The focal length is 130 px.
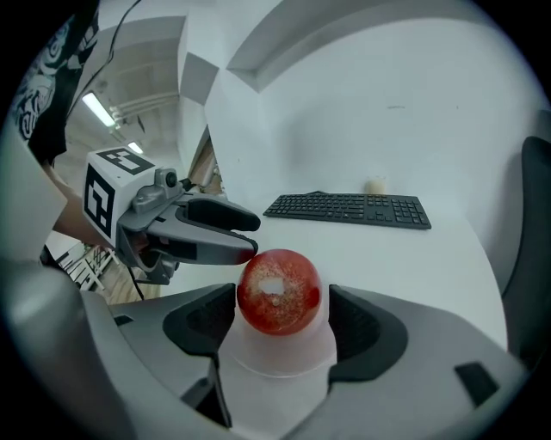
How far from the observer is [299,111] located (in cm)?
45.7

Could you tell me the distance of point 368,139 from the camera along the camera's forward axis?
32.4 cm

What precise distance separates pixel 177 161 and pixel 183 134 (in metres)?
2.471

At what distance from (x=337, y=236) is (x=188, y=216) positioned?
0.271 m

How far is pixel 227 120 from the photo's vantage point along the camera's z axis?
21.44 inches

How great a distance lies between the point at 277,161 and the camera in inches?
27.31

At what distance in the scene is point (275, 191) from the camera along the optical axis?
78.8 centimetres

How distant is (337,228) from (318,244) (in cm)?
6.8

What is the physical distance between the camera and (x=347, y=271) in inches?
7.43

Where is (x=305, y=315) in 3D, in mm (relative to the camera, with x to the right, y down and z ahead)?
(20, 68, 79)

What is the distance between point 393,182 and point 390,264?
30.5cm

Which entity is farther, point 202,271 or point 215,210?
point 202,271

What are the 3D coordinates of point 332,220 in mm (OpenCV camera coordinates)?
(138, -1, 307)

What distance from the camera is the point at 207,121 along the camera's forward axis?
76.9cm

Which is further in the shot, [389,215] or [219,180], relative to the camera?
[219,180]

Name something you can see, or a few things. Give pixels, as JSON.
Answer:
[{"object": "plate", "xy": [277, 353]}]

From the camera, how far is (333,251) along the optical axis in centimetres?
23.4

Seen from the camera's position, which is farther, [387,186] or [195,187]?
[195,187]
